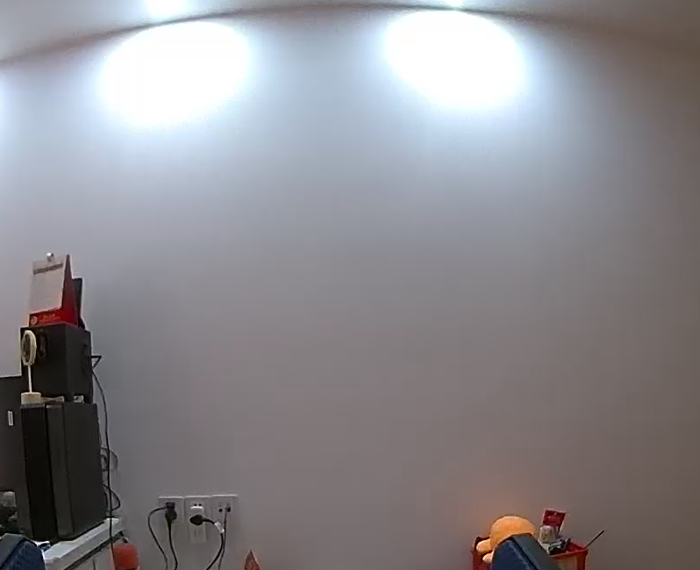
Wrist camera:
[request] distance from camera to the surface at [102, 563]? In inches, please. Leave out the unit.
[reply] 47.1
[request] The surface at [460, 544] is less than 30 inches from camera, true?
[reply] No
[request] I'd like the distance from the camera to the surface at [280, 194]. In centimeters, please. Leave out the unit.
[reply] 176.1
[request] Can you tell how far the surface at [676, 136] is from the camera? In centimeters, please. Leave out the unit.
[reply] 203.2
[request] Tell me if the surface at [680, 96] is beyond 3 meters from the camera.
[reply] No
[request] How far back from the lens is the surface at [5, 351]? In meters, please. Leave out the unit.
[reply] 1.549
